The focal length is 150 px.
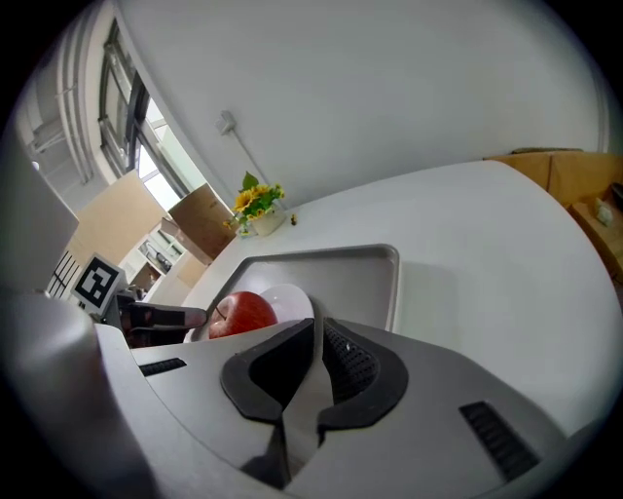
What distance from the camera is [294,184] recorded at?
25.33 inches

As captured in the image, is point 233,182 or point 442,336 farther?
point 233,182

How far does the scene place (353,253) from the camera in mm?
205

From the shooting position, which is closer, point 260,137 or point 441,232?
point 441,232

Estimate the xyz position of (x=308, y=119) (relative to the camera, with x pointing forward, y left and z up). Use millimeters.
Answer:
(428, 33, 467)

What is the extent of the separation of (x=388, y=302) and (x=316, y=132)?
581 mm

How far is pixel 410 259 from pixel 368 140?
464 mm

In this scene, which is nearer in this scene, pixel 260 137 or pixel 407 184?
pixel 407 184

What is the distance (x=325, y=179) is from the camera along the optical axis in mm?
582

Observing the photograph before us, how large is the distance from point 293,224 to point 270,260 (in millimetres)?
171

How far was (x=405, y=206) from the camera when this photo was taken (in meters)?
0.26

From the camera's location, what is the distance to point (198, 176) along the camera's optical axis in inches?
45.33

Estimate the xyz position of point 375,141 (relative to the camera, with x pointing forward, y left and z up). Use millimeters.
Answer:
(421, -200, 370)

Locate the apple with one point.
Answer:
(244,314)

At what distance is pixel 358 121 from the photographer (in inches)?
15.35

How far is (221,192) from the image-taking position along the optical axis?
77.9 cm

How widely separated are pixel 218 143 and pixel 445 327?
0.99m

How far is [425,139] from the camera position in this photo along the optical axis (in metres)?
0.35
